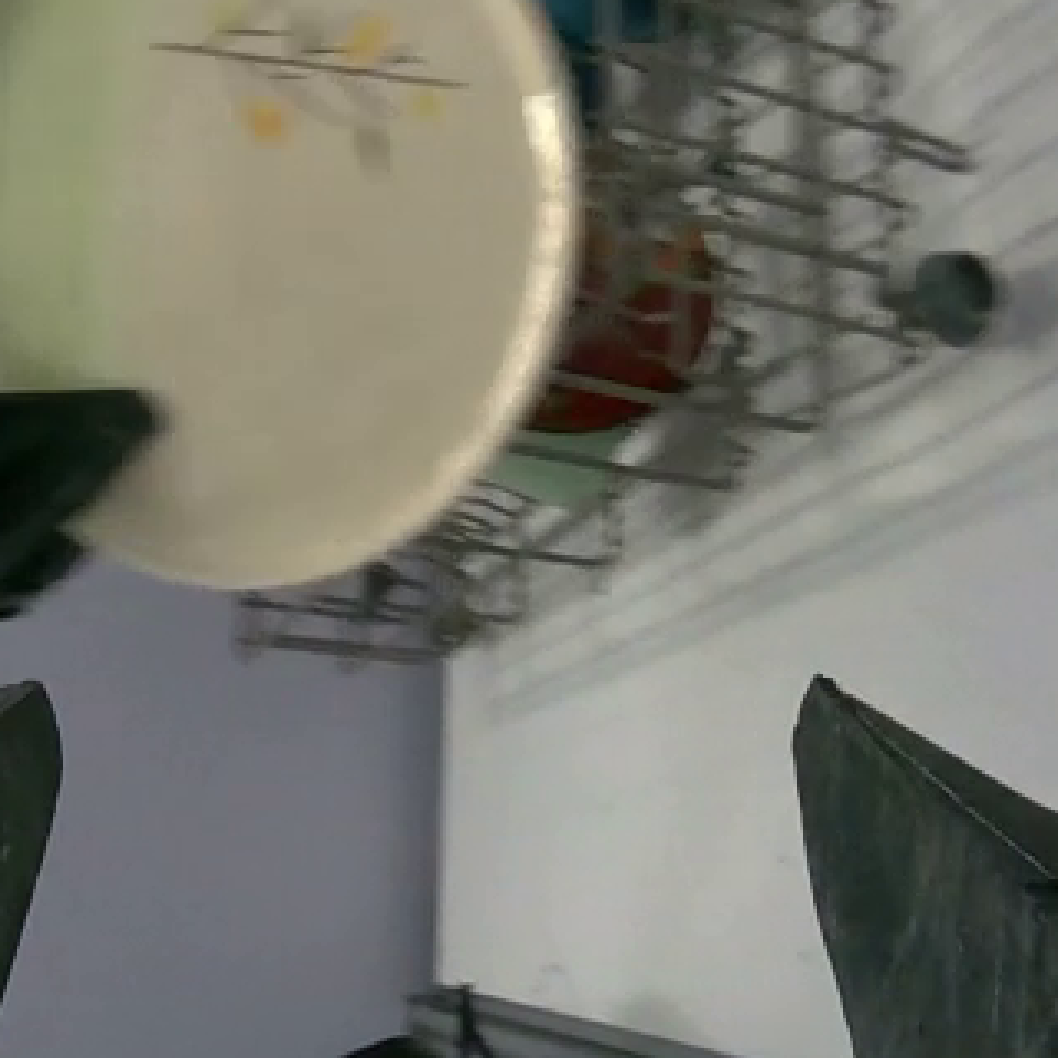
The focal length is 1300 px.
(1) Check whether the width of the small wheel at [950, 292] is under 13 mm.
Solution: No
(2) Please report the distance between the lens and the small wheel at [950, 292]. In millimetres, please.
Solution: Estimated at 440 mm.
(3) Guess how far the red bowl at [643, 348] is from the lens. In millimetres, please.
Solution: I'd estimate 611 mm.
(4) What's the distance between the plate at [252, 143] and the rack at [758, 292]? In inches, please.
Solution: Looks like 12.3 in.
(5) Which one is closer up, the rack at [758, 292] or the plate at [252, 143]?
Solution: The closer one is the plate.
